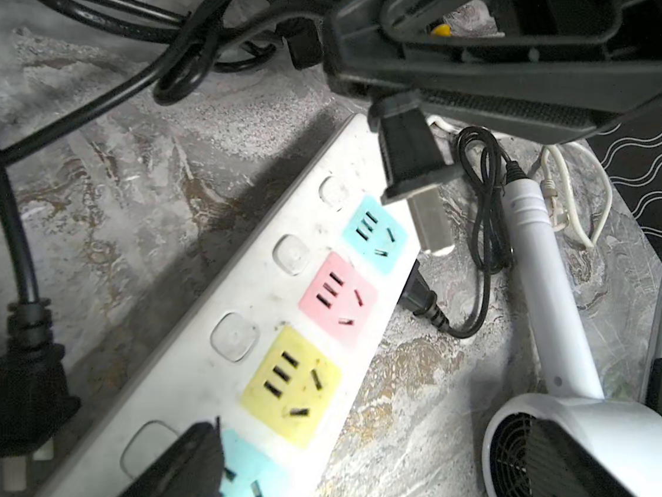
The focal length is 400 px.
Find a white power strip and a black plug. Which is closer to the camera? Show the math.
White power strip: at (262, 361), depth ≈ 15.6 cm
Black plug: at (29, 408), depth ≈ 11.4 cm
Compare the depths: 11.4 < 15.6
Answer: black plug
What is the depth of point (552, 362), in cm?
26.7
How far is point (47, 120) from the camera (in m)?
0.168
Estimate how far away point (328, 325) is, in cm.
17.8
